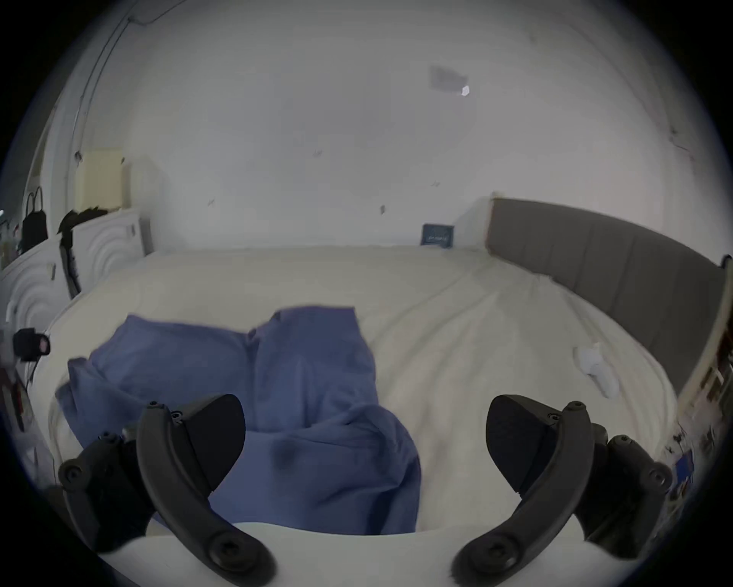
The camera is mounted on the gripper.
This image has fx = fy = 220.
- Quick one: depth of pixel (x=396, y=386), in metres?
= 0.288
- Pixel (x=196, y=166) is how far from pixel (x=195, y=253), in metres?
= 0.553
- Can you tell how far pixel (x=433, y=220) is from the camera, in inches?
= 43.1
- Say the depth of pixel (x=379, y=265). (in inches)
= 31.0
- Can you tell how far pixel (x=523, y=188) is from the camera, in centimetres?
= 100.3
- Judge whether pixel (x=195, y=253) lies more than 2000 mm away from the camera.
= nope
